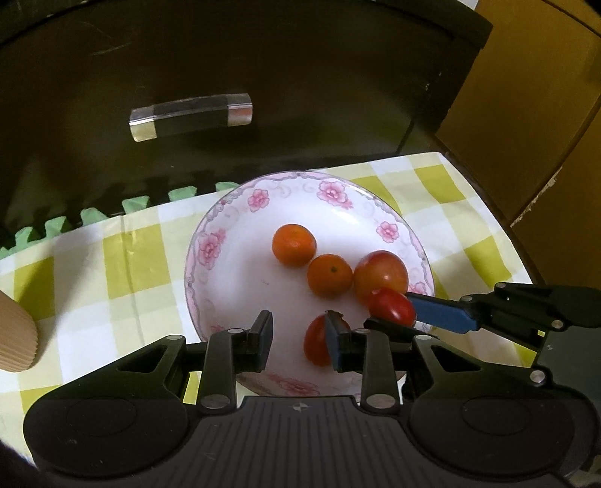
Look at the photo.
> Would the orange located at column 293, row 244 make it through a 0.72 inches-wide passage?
No
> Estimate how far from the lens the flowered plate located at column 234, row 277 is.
7.8 inches
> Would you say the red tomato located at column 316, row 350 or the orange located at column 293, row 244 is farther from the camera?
The orange
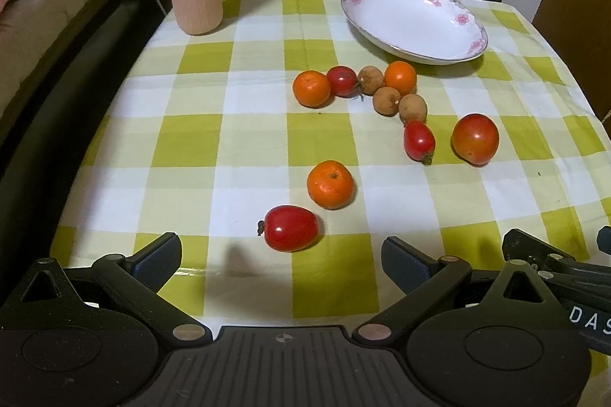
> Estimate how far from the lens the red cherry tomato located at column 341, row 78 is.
10.5 inches
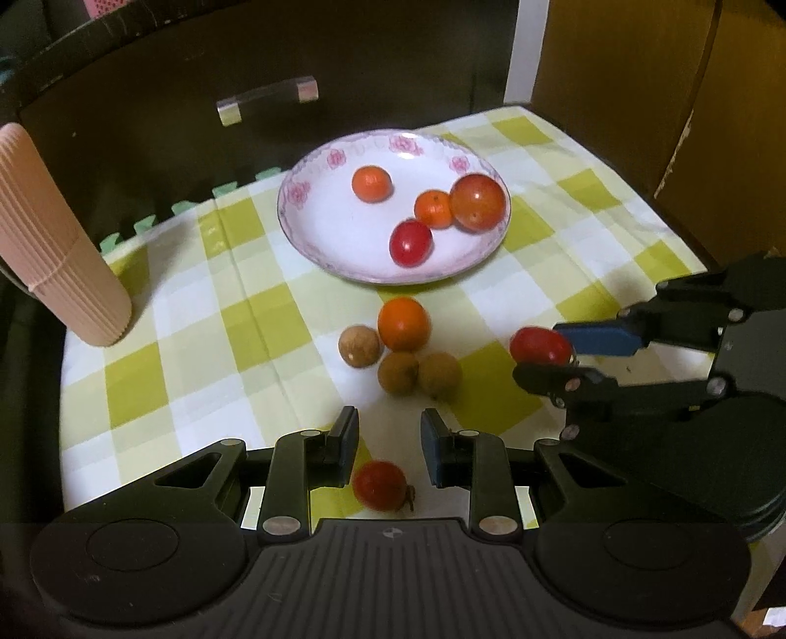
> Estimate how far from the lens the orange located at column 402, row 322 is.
8.6 inches
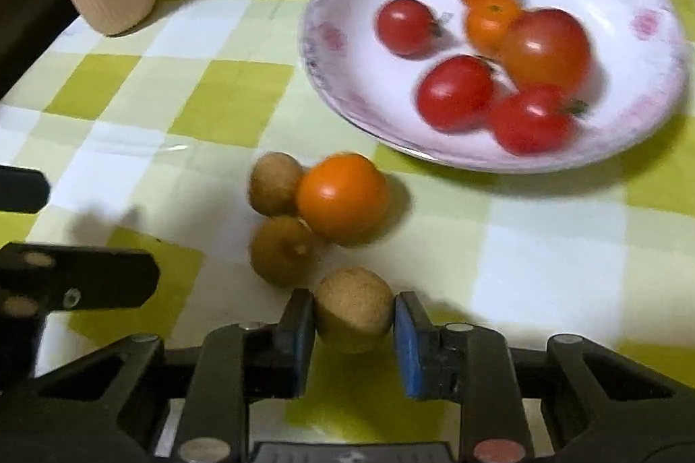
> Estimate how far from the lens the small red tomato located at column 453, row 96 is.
7.7 inches
